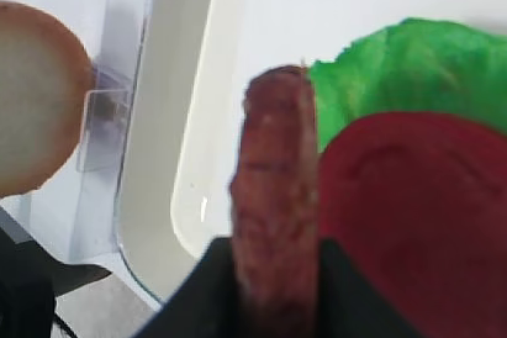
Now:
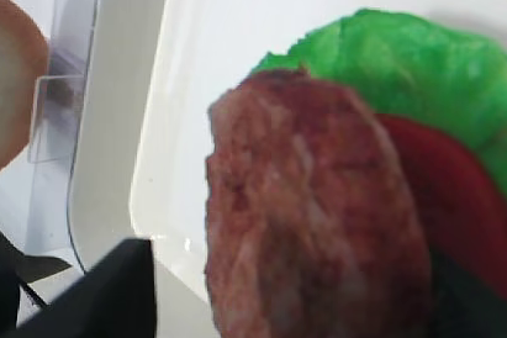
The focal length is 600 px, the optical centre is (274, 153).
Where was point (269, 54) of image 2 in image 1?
[318, 62]
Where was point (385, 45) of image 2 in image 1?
[429, 50]
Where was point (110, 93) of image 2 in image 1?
[155, 104]
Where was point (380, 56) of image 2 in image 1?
[424, 60]
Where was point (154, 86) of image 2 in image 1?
[195, 97]
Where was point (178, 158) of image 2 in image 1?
[219, 164]
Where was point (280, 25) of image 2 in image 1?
[319, 36]
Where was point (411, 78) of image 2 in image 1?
[454, 79]
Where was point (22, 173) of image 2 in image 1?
[60, 185]
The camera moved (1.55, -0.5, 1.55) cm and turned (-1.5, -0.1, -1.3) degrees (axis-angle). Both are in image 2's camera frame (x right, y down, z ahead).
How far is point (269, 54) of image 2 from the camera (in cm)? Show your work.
In image 1: (318, 62)
Lens distortion: small
Corrected for the turn = (318, 62) rotated by (1.5, 0.1, 1.3) degrees = (321, 47)
Disparity in x = 321 - 269 = 52 px
Pixels from centre = 321 - 274 = 47 px
Depth = (focal length * move right - pixels from centre * move ahead) / disparity = (600 * 1.55 - 47 * 1.55) / 52 = (930 - 72.85) / 52 = 857.15 / 52 = 16.5 cm
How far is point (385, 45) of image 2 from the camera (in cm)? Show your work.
In image 1: (429, 50)
Lens distortion: small
Corrected for the turn = (429, 50) rotated by (1.5, 0.1, 1.3) degrees = (433, 37)
Disparity in x = 433 - 385 = 48 px
Pixels from centre = 433 - 274 = 159 px
Depth = (focal length * move right - pixels from centre * move ahead) / disparity = (600 * 1.55 - 159 * 1.55) / 48 = (930 - 246.45) / 48 = 683.55 / 48 = 14.2 cm
